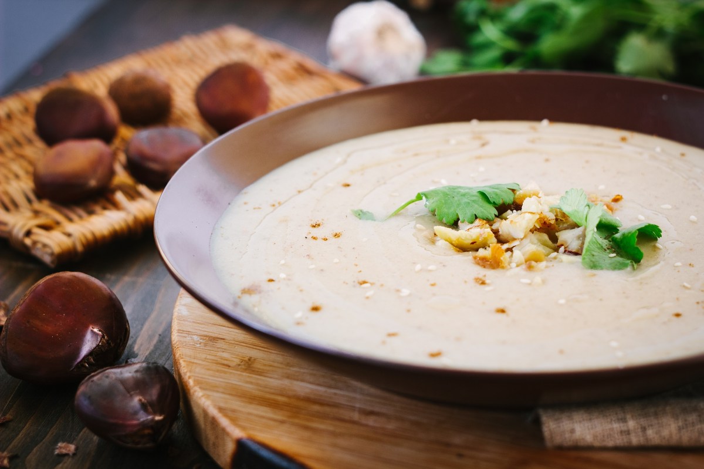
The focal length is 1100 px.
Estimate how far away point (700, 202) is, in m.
0.381
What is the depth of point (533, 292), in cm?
33.1
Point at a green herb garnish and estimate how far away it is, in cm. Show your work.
Pixel: (464, 202)
Edges: (388, 216), (520, 188)
Size in the image = √((520 − 388)² + (216 − 188)²) = 135 px
Real size ≈ 4.5 cm
Depth = focal length × real size ÷ size in the image = 1100 × 4.5 ÷ 135 = 36.7 cm
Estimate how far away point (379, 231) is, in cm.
37.0
